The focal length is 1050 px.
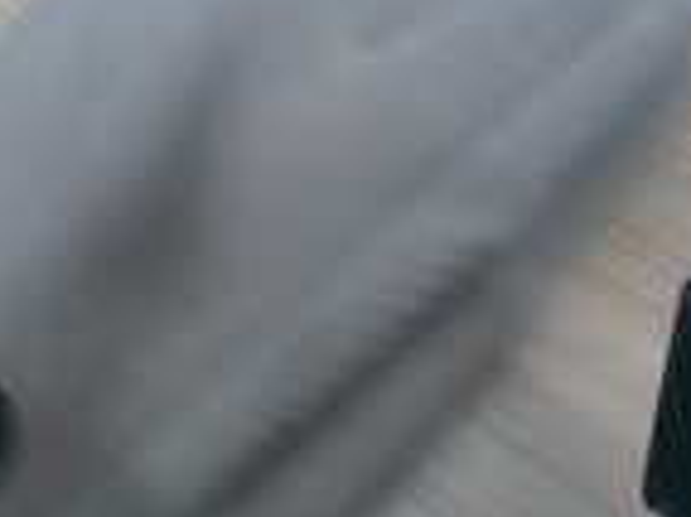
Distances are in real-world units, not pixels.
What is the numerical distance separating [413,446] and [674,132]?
7.9 centimetres

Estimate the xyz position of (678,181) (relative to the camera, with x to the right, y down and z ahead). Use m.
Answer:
(0.055, -0.013, 0.190)

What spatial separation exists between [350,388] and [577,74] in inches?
2.10

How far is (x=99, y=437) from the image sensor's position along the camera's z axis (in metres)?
0.131

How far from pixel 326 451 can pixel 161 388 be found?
27mm

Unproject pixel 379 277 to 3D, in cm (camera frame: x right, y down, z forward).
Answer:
(0.4, 0.3, 14.3)

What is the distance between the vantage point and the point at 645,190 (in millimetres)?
187

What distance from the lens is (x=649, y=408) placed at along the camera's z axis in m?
0.165

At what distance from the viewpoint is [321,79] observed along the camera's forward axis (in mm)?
146

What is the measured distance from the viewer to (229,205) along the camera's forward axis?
14.2cm

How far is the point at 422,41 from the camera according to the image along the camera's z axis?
0.149 m

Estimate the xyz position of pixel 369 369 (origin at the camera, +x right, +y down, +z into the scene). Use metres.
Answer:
(0.003, 0.015, 0.146)

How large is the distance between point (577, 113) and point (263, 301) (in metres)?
0.051

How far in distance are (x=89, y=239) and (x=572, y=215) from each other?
0.274 ft

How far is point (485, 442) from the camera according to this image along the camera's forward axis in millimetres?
158

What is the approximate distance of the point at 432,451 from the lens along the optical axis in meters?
0.155

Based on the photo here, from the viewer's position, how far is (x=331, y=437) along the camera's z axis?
14.8 cm
